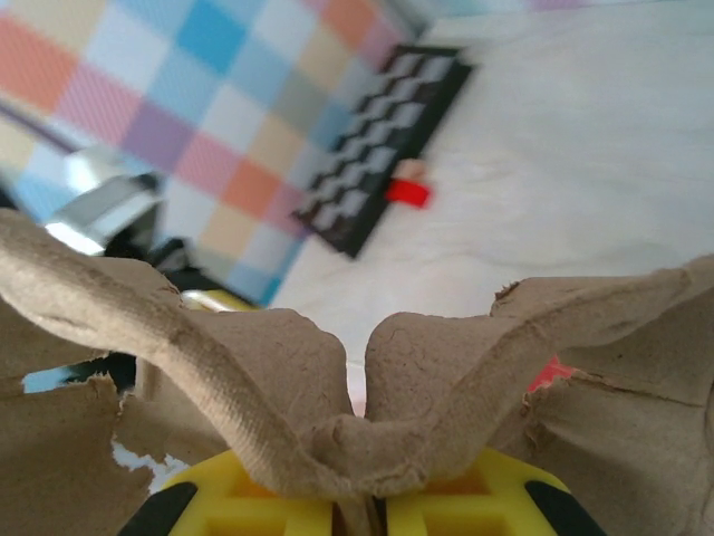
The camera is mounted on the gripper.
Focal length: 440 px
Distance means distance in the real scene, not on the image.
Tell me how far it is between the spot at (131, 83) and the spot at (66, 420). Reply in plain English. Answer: I get 65.4 centimeters.
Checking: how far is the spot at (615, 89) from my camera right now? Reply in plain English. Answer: 49.6 centimeters.
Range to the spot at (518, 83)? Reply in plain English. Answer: The spot at (518, 83) sits about 59.8 centimeters away.
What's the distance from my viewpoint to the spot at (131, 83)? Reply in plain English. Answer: It's about 62.4 centimeters away.
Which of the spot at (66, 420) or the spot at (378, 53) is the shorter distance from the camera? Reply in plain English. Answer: The spot at (66, 420) sits closer.
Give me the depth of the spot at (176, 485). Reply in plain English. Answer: Estimated at 6.3 centimeters.
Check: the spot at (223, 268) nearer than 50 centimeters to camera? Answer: No
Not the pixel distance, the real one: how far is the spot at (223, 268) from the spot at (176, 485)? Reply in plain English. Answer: Straight line: 78.4 centimeters.
